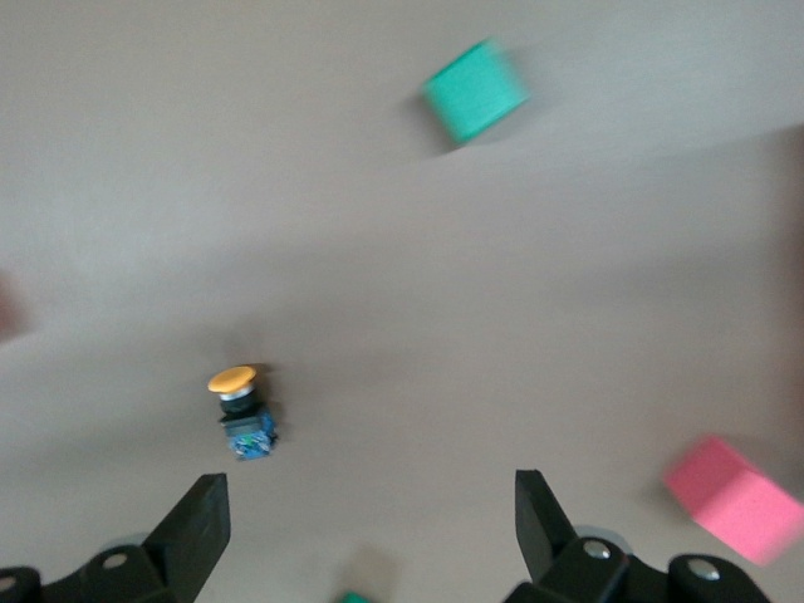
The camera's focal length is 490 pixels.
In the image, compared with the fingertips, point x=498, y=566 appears lower.
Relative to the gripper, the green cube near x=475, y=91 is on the right.
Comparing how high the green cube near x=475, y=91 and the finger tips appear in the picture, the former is higher.
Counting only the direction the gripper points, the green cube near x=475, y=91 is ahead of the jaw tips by 18.5 cm.
